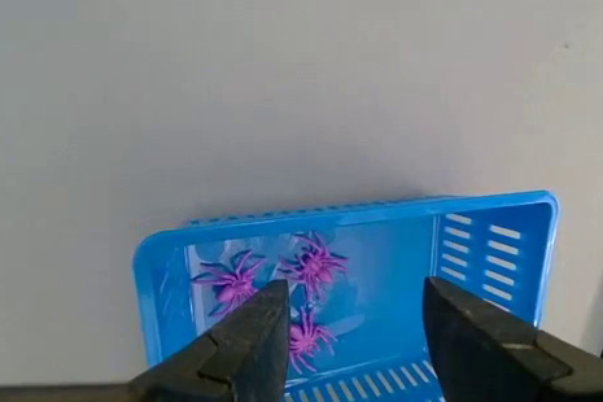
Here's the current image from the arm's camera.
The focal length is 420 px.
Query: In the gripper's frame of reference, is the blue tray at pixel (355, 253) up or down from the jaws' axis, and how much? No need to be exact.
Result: 1 in down
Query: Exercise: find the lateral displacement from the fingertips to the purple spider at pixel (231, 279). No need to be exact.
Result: 2 in to the left
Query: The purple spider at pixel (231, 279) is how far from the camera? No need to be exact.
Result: 7 in
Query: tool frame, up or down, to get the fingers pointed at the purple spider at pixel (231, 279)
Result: down
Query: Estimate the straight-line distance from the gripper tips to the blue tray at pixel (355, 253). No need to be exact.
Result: 4 in
